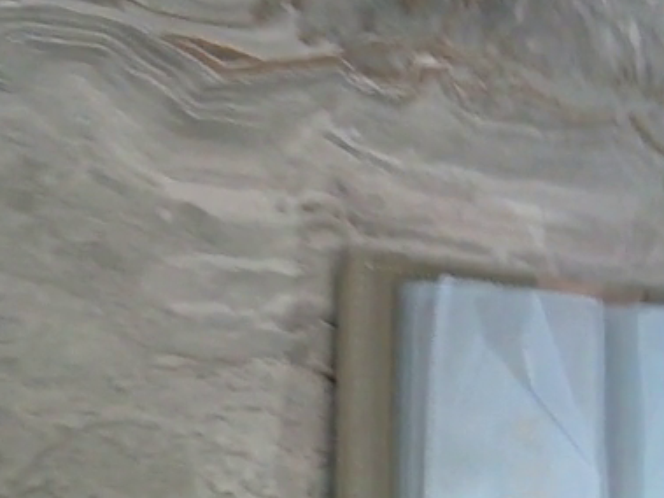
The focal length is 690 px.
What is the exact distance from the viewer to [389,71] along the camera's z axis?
7.05 inches

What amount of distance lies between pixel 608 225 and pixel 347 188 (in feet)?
0.295

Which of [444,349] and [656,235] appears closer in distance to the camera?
[444,349]

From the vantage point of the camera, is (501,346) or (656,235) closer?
(501,346)

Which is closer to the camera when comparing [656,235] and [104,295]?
[104,295]

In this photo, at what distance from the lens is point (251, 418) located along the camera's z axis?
5.71 inches

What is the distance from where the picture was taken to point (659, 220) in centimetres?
22.5

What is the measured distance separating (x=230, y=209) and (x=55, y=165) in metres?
0.038

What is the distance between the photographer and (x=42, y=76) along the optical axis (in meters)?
0.133

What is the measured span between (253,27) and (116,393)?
0.088 metres

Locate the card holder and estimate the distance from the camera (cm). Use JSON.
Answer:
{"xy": [556, 469], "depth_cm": 17.9}

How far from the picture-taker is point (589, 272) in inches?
8.09

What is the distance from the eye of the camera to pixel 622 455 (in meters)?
0.191

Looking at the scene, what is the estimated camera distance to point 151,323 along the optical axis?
13.7cm

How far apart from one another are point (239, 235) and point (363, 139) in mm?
42

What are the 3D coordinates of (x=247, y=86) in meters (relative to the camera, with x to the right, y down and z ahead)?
(-0.019, -0.036, 0.157)

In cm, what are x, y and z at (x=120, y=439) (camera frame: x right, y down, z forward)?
(-4.2, 3.7, 13.0)

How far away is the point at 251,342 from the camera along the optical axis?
0.148 meters
